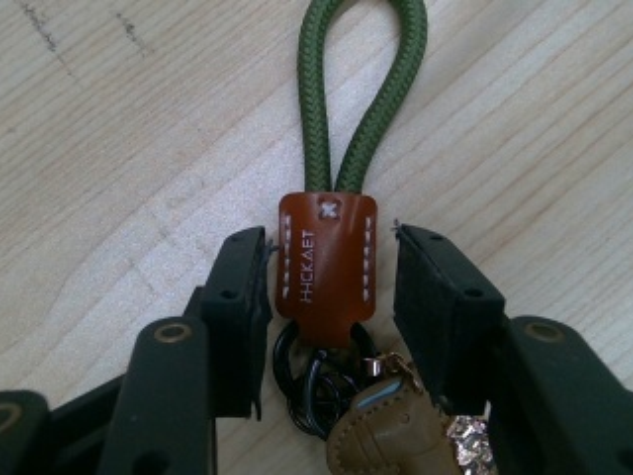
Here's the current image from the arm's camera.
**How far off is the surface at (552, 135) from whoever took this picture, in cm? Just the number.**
12.1

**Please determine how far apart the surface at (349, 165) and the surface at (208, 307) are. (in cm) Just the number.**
5.2

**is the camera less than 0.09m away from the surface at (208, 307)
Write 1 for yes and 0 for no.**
1

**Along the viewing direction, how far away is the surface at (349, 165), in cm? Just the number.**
10.5

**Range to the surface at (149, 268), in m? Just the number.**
0.116

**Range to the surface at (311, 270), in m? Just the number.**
0.093

